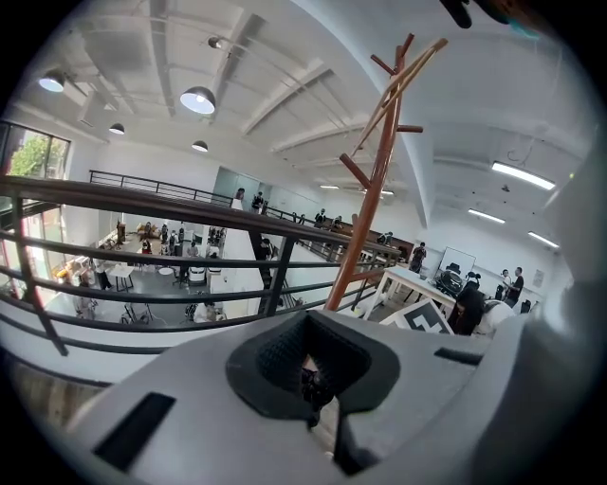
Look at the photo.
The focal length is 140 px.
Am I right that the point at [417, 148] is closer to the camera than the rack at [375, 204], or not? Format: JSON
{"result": false}
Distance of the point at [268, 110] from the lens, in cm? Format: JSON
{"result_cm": 376.8}
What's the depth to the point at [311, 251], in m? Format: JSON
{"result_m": 5.248}
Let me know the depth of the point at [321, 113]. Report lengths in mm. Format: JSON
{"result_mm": 3546}
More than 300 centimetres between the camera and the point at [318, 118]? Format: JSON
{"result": true}
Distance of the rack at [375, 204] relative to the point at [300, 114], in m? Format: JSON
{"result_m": 5.561}
